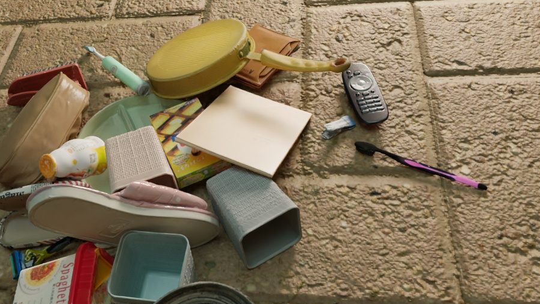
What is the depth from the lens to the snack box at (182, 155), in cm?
86.6
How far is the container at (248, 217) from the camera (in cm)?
76.8
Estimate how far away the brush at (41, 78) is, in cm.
102.3
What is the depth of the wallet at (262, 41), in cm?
99.4
